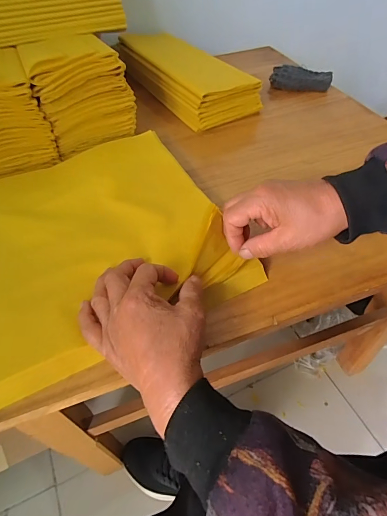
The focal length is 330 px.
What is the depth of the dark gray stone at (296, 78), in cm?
63.0
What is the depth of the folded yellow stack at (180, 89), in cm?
62.2
